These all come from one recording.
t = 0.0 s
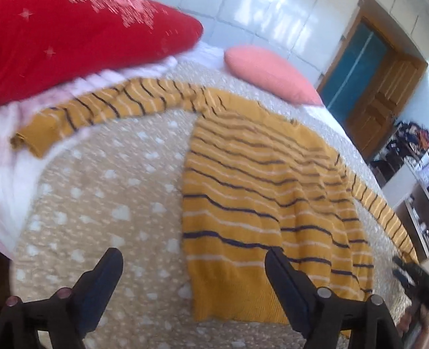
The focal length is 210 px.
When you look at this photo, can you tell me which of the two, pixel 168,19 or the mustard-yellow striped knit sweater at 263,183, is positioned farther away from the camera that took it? Pixel 168,19
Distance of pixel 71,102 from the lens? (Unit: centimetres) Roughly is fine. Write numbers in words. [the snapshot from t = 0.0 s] Twenty-three centimetres
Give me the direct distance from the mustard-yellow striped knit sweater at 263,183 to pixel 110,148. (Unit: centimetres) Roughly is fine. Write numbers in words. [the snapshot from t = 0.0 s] Twenty-two centimetres
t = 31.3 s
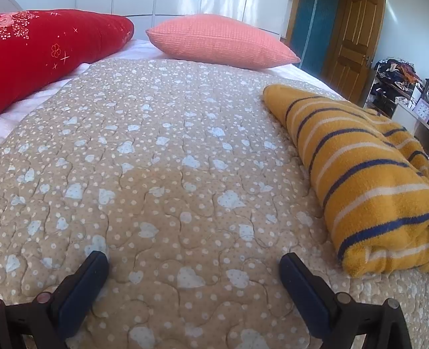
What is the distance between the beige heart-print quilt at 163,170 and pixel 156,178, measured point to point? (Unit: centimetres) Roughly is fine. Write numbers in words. One centimetre
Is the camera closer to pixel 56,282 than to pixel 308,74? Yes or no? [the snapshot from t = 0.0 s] Yes
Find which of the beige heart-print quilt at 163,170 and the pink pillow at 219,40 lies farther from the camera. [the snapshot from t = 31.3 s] The pink pillow
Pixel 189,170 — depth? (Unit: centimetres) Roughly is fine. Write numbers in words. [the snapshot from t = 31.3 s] Fifteen centimetres
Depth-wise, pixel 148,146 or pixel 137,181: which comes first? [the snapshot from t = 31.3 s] Pixel 137,181
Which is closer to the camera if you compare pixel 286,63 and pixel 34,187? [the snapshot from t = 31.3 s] Pixel 34,187
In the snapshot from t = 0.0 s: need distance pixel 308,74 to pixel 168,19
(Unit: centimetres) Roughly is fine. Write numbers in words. Two hundred twelve centimetres
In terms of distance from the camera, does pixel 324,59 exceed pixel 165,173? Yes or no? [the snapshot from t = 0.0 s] Yes
